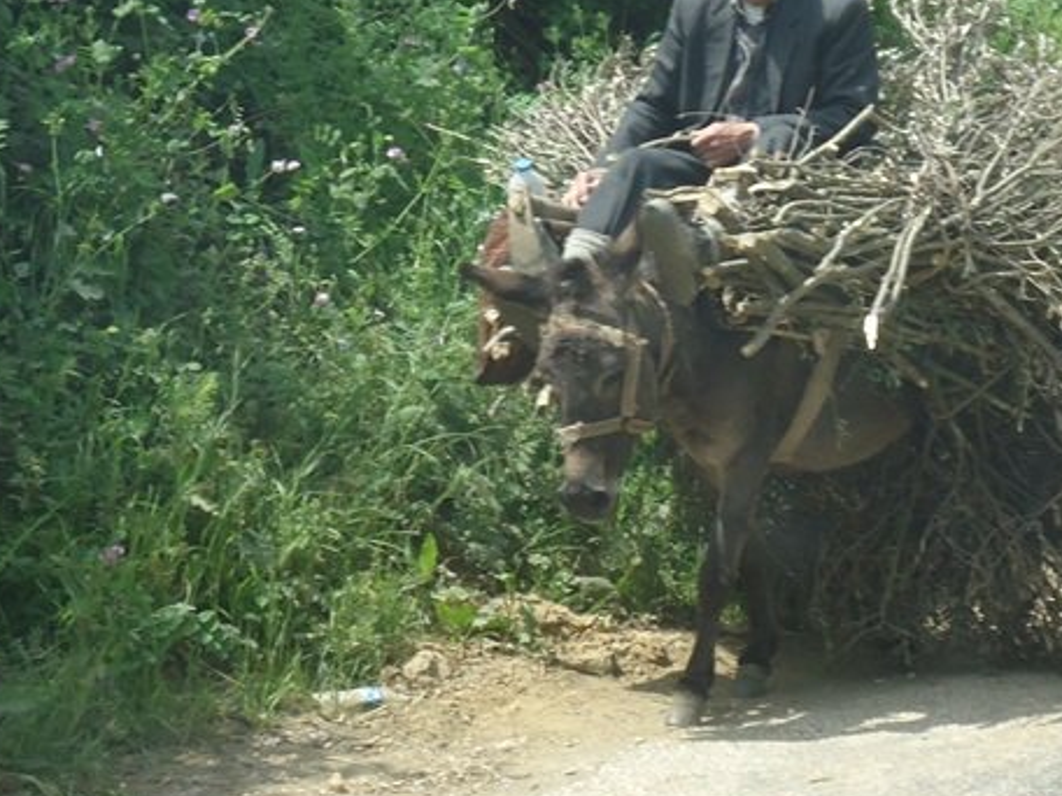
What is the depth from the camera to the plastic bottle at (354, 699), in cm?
807.8
